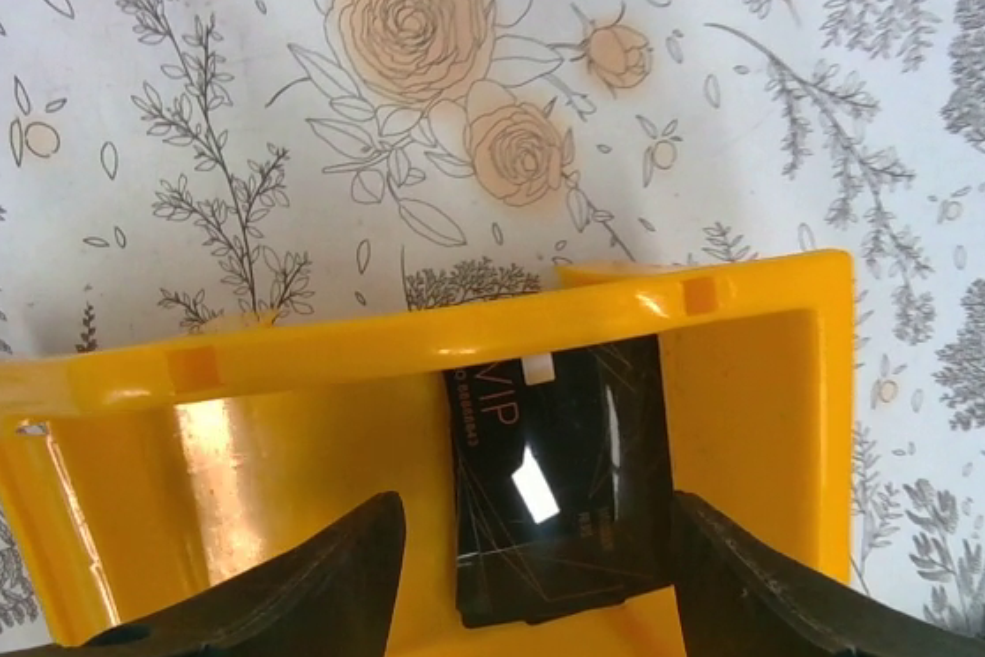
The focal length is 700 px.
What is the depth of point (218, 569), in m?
0.191
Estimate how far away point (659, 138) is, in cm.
20.1
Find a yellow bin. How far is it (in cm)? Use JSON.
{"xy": [157, 468], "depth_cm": 17.9}
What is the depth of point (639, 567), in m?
0.221
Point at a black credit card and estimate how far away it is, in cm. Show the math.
Position in the image: (562, 456)
Opposite edges: (456, 488), (669, 475)
Size in pixels = sqrt((669 - 456)**2 + (488 - 475)**2) = 213 px
True size ~ 6.7 cm
Depth = focal length * true size / size in pixels = 700 * 6.7 / 213 = 22.0 cm
